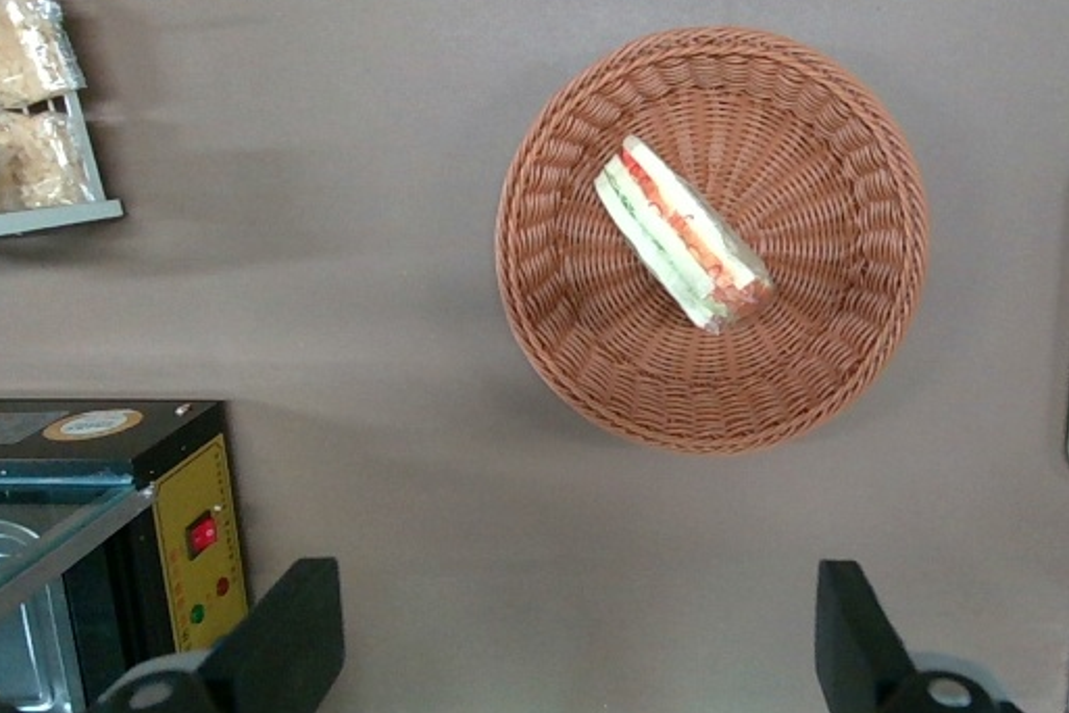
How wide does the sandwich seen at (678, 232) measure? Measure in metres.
That'd be about 0.053 m.

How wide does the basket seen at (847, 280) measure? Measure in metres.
That'd be about 0.289 m.

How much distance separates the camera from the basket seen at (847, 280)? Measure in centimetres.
Roughly 59.1 cm.

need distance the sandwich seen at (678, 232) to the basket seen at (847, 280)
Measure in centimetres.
15.6 cm

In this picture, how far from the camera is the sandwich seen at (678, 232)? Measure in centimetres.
50.4 cm, roughly.

